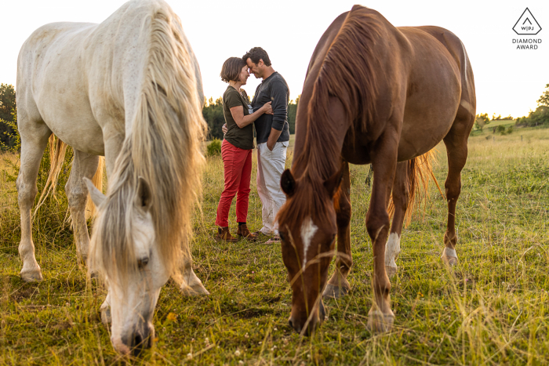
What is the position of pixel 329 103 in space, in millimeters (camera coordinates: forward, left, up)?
(2096, -333, 489)

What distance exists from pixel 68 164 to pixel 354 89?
4.22 meters

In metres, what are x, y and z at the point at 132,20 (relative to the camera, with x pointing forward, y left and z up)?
(2.56, 1.06, 1.21)

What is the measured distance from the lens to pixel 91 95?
8.63ft

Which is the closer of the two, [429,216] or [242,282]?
[242,282]

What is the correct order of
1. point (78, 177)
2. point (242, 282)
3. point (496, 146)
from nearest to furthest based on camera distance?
1. point (242, 282)
2. point (78, 177)
3. point (496, 146)

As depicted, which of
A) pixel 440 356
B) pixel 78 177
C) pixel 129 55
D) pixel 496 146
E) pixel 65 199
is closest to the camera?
pixel 440 356

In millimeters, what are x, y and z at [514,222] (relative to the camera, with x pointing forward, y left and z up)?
(4734, -3310, -553)

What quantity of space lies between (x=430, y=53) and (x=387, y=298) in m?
2.33

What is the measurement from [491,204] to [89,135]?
5.97 metres

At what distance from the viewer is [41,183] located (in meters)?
4.73

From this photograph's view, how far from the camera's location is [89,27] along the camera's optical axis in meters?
3.40

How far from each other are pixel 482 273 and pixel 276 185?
9.04 ft

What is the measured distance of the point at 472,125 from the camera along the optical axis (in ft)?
13.3

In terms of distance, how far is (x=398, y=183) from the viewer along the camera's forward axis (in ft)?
12.5

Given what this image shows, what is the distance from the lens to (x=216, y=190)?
787 centimetres

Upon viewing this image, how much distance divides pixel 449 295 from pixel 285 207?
1.71 metres

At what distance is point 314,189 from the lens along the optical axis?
1812 mm

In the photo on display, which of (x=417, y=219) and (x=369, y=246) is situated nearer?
(x=369, y=246)

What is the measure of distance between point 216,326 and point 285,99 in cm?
334

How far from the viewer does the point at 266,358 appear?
6.39 ft

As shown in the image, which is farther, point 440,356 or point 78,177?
point 78,177

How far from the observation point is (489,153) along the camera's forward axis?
13.2 meters
